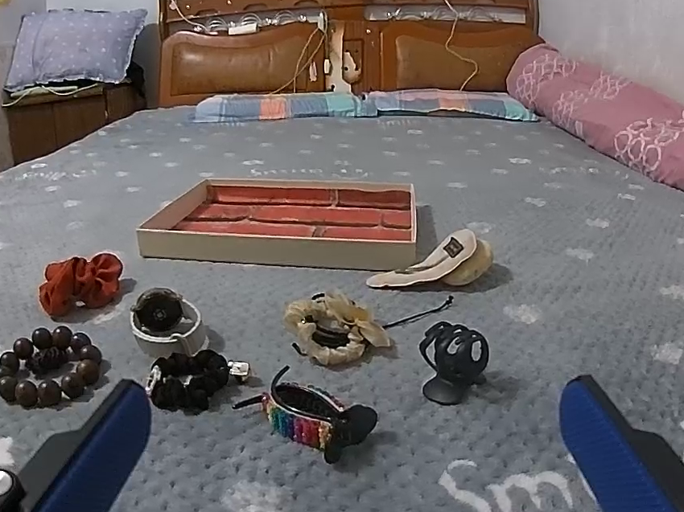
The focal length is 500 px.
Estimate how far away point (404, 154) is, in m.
1.133
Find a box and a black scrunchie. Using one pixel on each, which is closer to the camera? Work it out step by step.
Box: pixel (228, 219), depth ≈ 67.6 cm
Black scrunchie: pixel (205, 372), depth ≈ 32.7 cm
Comparison: 32.7 < 67.6
Answer: black scrunchie
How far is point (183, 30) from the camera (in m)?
2.116
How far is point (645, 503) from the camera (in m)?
0.068
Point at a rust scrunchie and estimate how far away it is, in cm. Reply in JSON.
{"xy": [76, 281], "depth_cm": 42.7}
